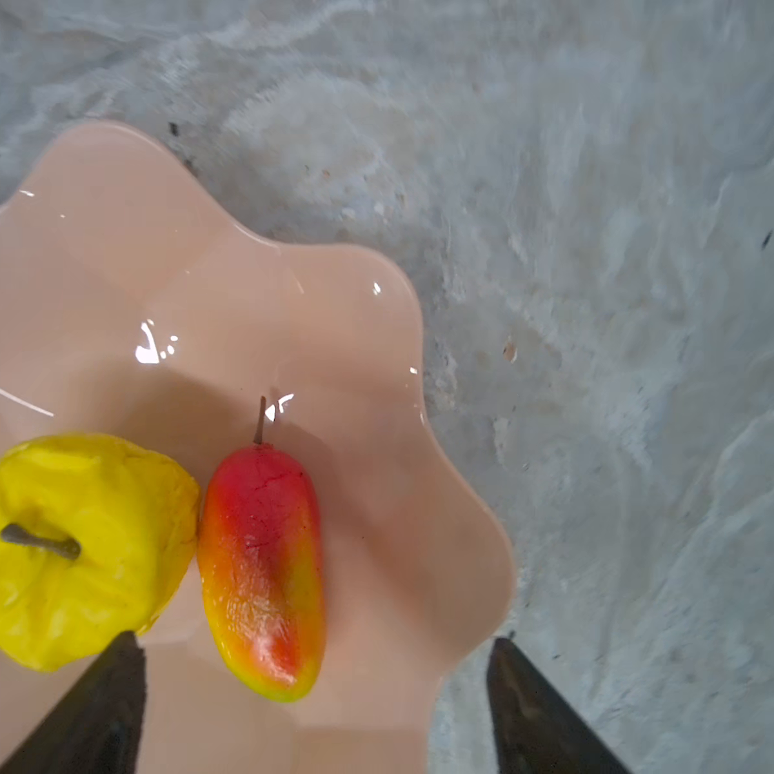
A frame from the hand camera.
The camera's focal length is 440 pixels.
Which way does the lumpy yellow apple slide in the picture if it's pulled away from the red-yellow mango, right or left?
Left.
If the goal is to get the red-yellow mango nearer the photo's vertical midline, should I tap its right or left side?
Left.
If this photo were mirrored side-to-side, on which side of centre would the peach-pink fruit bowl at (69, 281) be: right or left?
Right.
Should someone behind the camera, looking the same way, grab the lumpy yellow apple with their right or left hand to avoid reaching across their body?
Left.
